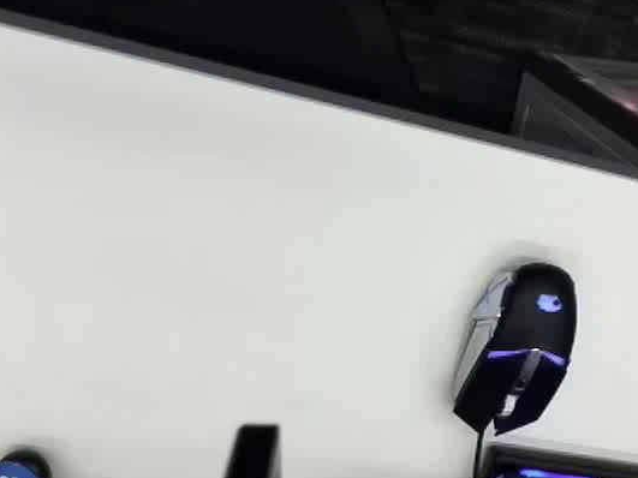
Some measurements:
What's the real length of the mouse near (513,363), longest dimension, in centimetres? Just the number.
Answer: 11.2
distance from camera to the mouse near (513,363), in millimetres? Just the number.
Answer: 526
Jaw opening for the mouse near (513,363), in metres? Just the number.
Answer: 0.063
